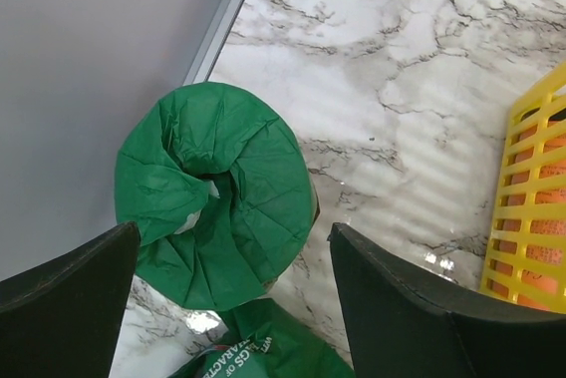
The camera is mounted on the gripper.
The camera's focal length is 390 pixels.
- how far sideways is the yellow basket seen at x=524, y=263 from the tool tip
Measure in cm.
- Right: 16.1 centimetres
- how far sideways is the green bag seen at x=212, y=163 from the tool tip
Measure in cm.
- Left: 1.3 centimetres
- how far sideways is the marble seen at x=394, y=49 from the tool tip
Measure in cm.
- Right: 11.9 centimetres
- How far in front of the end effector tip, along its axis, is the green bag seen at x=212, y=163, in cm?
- About 5.6 centimetres
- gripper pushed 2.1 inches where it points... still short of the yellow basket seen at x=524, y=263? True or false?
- False
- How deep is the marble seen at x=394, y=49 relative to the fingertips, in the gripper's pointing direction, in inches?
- About 7.6 inches
